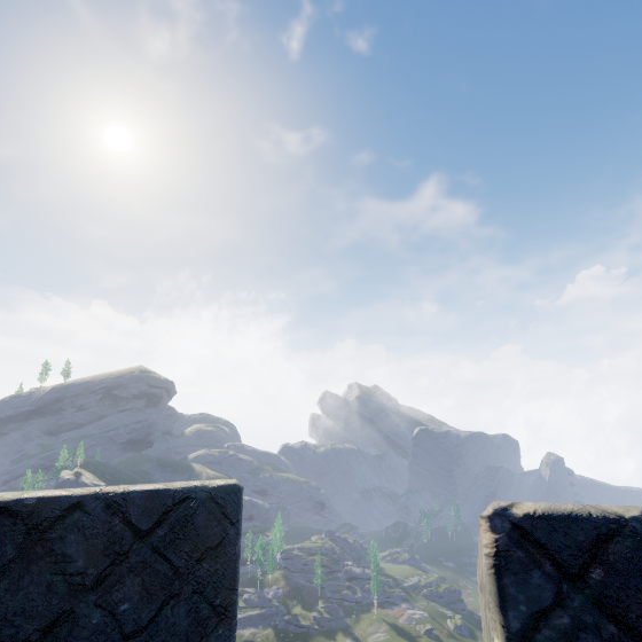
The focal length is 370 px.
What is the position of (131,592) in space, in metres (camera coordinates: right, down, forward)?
(-0.75, 1.09, 1.44)

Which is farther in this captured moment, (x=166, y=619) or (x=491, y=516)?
(x=166, y=619)

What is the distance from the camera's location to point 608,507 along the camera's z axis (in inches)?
38.4

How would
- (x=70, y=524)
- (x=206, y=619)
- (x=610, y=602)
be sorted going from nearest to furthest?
(x=610, y=602)
(x=70, y=524)
(x=206, y=619)

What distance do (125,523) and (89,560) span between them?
16 cm

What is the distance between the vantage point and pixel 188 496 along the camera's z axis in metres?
1.62

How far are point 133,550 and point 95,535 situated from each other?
0.16m

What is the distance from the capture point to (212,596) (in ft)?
5.07

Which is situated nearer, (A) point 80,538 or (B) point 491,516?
(B) point 491,516

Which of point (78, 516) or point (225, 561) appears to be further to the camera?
point (225, 561)

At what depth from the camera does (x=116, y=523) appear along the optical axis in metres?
1.48

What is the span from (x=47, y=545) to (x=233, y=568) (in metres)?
0.73

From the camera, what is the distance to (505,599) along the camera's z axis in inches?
37.9

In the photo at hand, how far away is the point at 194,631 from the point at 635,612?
155 centimetres

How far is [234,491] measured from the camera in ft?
5.59

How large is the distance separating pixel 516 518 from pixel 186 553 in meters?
1.33

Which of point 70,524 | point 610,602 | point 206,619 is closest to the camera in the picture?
point 610,602

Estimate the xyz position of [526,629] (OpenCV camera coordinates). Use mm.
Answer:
(542, 820, 925)

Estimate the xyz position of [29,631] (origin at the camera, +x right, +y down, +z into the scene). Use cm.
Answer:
(-103, 111, 128)

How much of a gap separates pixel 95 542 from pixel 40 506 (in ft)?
0.82

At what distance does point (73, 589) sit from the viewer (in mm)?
1366

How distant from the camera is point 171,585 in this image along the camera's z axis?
1.50 metres

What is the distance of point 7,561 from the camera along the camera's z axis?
131cm
